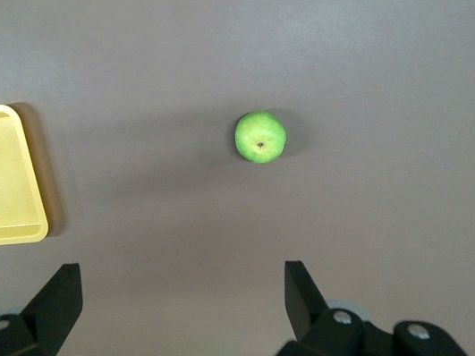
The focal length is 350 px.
Would you mind estimating how wide the apple is? Answer in cm. Digits only.

7.3

How far from the camera would you say the apple is? Answer in cm. Digits only.

50.3

